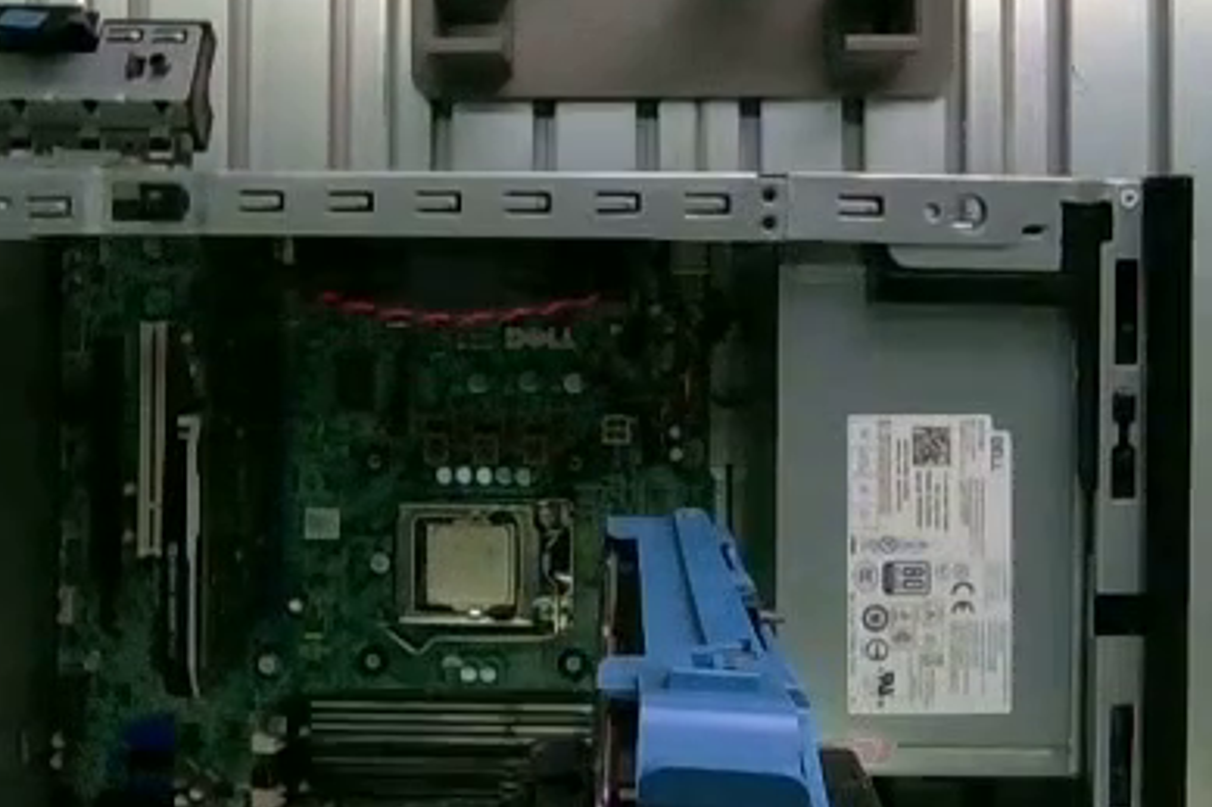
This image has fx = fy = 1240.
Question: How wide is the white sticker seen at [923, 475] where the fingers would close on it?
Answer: About 4.2 centimeters across.

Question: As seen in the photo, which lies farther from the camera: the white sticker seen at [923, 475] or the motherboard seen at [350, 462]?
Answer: The motherboard, by depth.

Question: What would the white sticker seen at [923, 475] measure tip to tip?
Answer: Approximately 7.7 centimeters.

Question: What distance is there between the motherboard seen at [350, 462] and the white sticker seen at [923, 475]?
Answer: Just about 22.8 centimeters.

